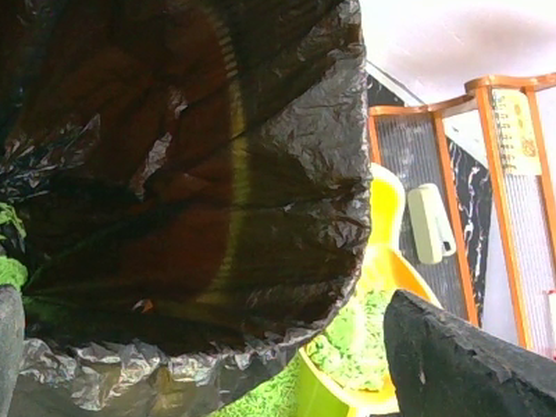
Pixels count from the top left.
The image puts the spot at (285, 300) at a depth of 306 millimeters.
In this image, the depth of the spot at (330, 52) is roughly 341 millimeters.
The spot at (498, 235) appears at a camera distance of 990 millimeters.
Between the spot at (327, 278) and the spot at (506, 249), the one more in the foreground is the spot at (327, 278).
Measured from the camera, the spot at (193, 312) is 338 millimeters away.
